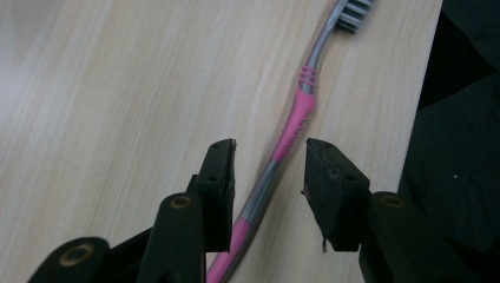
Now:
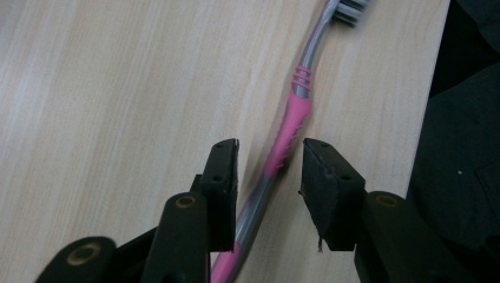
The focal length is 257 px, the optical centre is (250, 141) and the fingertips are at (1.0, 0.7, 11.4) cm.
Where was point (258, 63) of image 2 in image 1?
[269, 63]
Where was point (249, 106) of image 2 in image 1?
[260, 101]
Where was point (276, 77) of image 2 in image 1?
[285, 76]
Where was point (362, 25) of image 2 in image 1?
[362, 32]
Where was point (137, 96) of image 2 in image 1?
[159, 90]
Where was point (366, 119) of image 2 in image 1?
[364, 115]
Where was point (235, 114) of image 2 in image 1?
[247, 108]
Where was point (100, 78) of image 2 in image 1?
[127, 74]
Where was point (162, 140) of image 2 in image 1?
[180, 130]
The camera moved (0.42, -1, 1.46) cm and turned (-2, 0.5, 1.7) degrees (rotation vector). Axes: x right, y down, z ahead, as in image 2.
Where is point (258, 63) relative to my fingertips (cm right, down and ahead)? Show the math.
In image 1: (269, 63)
Lens distortion: small
Without the rotation = (269, 63) rotated by (2, -0.5, -1.7) degrees = (264, 53)
Disparity in y = 53 − 63 = -10 px
Pixels from centre = 53 − 141 = -88 px
Depth = (focal length × move down − pixels from centre × move ahead) / disparity = (257 × (-1) − (-88) × 1.46) / (-10) = (-257 − (-128.48)) / (-10) = -128.52 / (-10) = 12.9 cm
Right of the camera = (x − centre x) × depth / focal length = (258 − 250) × 12.9 / 257 = 0.4 cm
Down from the camera = (y − centre y) × depth / focal length = (63 − 141) × 12.9 / 257 = -3.9 cm
From the fingertips = (right, down, depth) − fingertips = (0.4, -3.9, 12.9) − (1.0, 0.7, 11.4) = (-0.6, -4.6, 1.5) cm
Between the fingers? no
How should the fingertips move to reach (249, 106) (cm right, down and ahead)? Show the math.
In image 1: (260, 101)
Lens distortion: small
Without the rotation = (260, 101) rotated by (2, -0.5, -1.7) degrees = (256, 92)
Disparity in y = 92 − 106 = -14 px
Pixels from centre = 92 − 141 = -49 px
Depth = (focal length × move down − pixels from centre × move ahead) / disparity = (257 × (-1) − (-49) × 1.46) / (-14) = (-257 − (-71.54)) / (-14) = -185.46 / (-14) = 13.2 cm
Right of the camera = (x − centre x) × depth / focal length = (249 − 250) × 13.2 / 257 = -0.1 cm
Down from the camera = (y − centre y) × depth / focal length = (106 − 141) × 13.2 / 257 = -1.8 cm
From the fingertips = (right, down, depth) − fingertips = (-0.1, -1.8, 13.2) − (1.0, 0.7, 11.4) = (-1.1, -2.5, 1.8) cm
Between the fingers? no
